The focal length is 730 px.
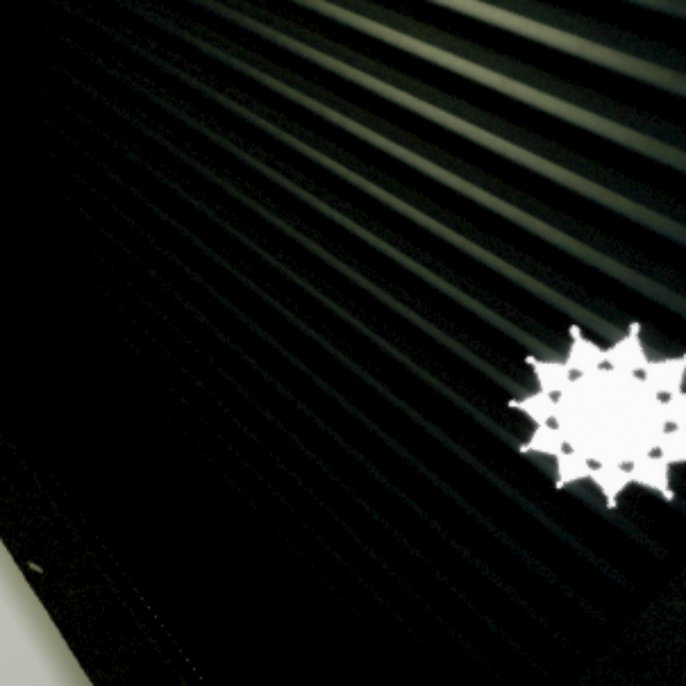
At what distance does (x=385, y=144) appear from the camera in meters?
2.37

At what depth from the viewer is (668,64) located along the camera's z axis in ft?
6.13

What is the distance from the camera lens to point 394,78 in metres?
2.32

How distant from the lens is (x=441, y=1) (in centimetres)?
220

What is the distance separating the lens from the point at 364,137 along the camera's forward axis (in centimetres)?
241

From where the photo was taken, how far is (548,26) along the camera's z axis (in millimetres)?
2026

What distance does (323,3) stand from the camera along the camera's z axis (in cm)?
246

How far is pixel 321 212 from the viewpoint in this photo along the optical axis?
2.56 meters

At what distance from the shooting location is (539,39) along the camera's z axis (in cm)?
204
